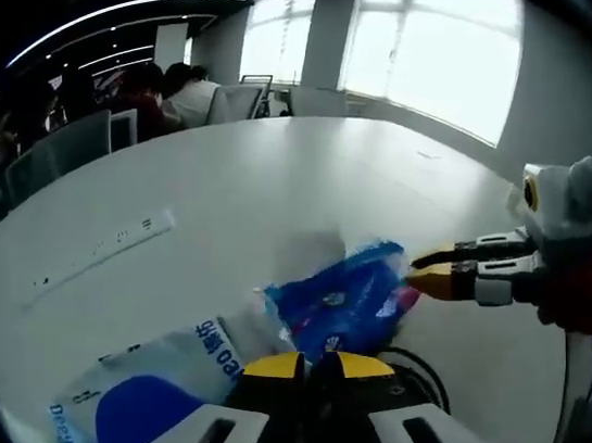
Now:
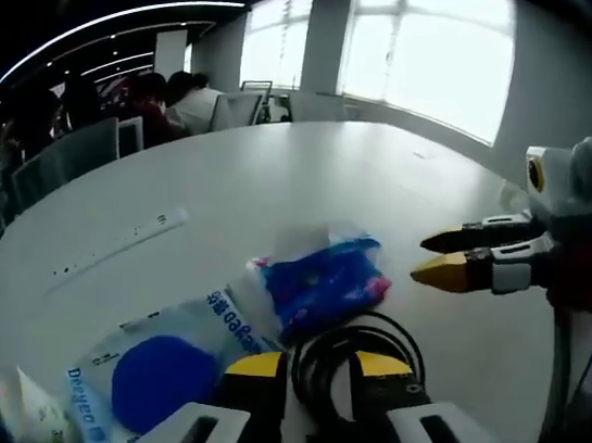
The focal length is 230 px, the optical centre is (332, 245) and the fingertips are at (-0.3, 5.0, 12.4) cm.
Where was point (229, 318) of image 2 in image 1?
[224, 358]
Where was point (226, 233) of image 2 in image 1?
[218, 244]
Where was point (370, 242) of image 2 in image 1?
[393, 247]
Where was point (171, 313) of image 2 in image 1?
[155, 347]
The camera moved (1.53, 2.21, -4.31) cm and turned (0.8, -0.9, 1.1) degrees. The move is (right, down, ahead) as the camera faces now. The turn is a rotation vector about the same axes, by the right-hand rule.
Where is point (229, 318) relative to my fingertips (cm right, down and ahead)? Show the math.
In image 1: (224, 358)
Lens distortion: too large to triangulate
Depth by eye ≈ 19.2 cm
Right of the camera ≈ -9.6 cm
Down from the camera ≈ 6.9 cm
From the fingertips = (right, down, depth) − fingertips = (-9.6, 6.9, 19.2) − (-0.3, 5.0, 12.4) = (-9.3, 1.9, 6.8) cm
Between the fingers? no
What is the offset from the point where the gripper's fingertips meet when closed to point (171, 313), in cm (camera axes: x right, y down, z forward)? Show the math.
In image 1: (155, 347)
Lens distortion: too large to triangulate
Depth by eye ≈ 18.1 cm
Right of the camera ≈ -16.1 cm
Down from the camera ≈ 6.8 cm
From the fingertips = (right, down, depth) − fingertips = (-16.1, 6.8, 18.1) − (-0.3, 5.0, 12.4) = (-15.8, 1.8, 5.7) cm
Between the fingers? no
